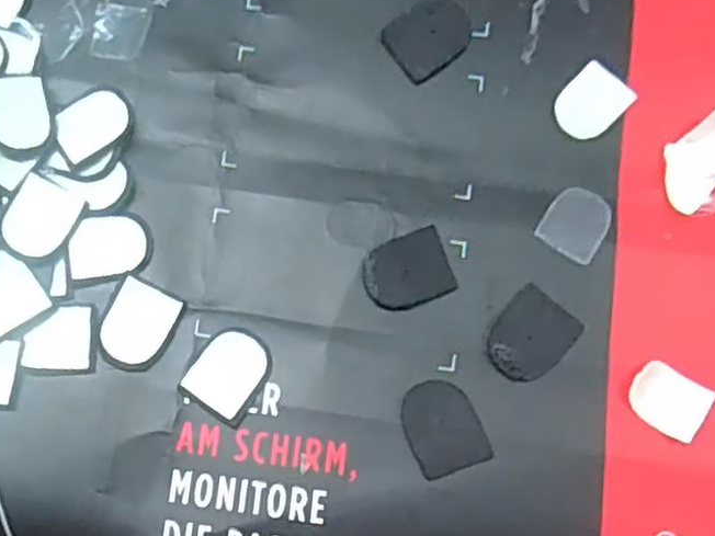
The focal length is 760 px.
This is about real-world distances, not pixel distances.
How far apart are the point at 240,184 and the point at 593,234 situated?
5.57 inches

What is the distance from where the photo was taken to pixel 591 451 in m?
0.30

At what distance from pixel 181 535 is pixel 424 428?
100 mm

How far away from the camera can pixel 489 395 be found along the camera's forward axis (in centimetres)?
29.8

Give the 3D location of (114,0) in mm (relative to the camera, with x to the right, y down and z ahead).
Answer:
(-102, -109, 320)

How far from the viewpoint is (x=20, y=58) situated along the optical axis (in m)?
0.30

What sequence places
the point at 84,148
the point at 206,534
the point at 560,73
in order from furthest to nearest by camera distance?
the point at 560,73
the point at 84,148
the point at 206,534

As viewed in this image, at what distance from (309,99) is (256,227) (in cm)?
5.9

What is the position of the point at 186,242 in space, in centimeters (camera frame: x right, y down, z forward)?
(-6.8, -0.9, 29.7)

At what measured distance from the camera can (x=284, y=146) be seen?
31.7 centimetres

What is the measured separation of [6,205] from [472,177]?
0.18 m

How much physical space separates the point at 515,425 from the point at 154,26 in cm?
21.5

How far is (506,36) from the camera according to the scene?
34.4 cm

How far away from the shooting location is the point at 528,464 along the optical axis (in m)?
0.29

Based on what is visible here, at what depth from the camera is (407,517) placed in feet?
0.91

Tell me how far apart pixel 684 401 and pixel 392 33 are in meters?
0.18

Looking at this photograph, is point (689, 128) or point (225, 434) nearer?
point (225, 434)

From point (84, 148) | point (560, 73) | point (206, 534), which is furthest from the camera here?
point (560, 73)

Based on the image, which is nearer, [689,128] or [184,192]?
[184,192]

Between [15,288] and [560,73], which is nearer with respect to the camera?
[15,288]

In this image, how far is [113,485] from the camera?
0.867 feet

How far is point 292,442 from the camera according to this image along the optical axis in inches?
11.05

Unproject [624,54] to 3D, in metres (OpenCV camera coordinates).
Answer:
(0.105, -0.084, 0.351)
